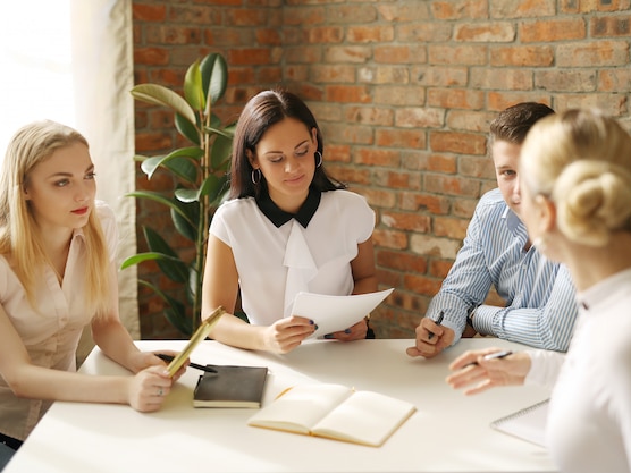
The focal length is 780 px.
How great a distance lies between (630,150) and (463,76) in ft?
6.09

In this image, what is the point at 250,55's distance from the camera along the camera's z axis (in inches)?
142

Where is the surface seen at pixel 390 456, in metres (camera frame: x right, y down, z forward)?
(0.14, 0.40, 1.41)

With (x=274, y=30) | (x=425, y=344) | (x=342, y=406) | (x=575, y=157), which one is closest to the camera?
(x=575, y=157)

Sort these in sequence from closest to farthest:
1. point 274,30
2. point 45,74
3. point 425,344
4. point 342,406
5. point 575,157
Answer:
1. point 575,157
2. point 342,406
3. point 425,344
4. point 45,74
5. point 274,30

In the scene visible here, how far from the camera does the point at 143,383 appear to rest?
1.61 m

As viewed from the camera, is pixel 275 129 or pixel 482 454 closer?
pixel 482 454

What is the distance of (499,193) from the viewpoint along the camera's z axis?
2.32 m

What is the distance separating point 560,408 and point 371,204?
2.22 m

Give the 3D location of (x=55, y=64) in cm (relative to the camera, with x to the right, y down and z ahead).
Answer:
(-99, -65, 298)

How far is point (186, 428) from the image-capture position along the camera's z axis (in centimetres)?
154

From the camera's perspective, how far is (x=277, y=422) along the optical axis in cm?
152

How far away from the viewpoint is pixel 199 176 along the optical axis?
3301mm

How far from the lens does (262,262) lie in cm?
227

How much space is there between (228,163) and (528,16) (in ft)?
4.06

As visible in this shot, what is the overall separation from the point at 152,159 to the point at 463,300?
4.24 ft

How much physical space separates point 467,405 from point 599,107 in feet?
4.77

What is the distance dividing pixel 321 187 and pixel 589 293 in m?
1.24

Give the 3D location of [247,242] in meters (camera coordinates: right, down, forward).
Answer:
(-0.19, 0.02, 2.24)

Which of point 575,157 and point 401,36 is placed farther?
point 401,36

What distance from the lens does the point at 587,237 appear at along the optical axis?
3.88 feet

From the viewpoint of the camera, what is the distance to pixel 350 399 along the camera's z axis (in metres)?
1.61

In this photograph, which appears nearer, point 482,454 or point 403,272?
point 482,454
